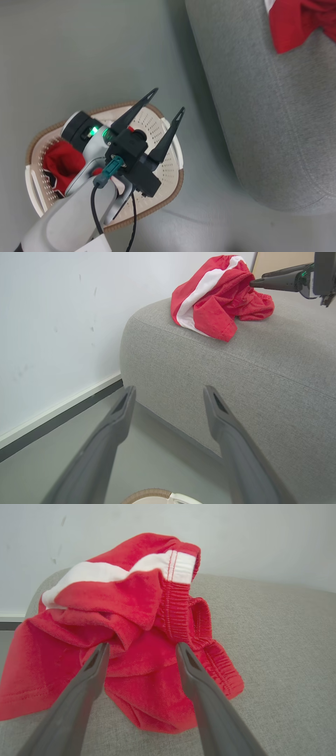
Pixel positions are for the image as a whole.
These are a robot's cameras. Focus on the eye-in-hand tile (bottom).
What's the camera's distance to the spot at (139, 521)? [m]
0.360
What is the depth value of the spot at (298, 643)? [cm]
21.2
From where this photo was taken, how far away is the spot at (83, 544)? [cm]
36.7
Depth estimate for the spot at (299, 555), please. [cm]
50.4
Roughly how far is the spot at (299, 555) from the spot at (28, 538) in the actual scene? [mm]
672
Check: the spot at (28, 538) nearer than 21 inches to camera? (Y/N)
Y
